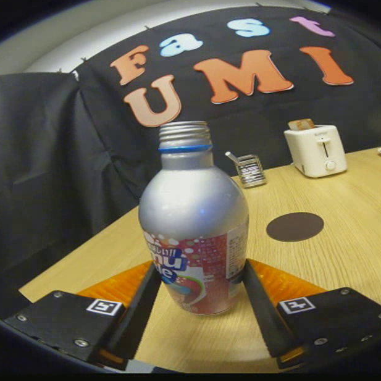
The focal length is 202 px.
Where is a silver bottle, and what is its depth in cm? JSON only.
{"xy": [193, 209], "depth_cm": 9.9}
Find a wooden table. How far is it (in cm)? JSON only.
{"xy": [351, 258], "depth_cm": 17.5}
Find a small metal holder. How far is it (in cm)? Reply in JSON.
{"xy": [250, 169], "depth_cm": 59.8}
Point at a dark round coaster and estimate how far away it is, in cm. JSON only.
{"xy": [295, 227], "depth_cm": 29.3}
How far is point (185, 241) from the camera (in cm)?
10.1
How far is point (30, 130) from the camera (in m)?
0.792
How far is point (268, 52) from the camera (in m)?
0.620
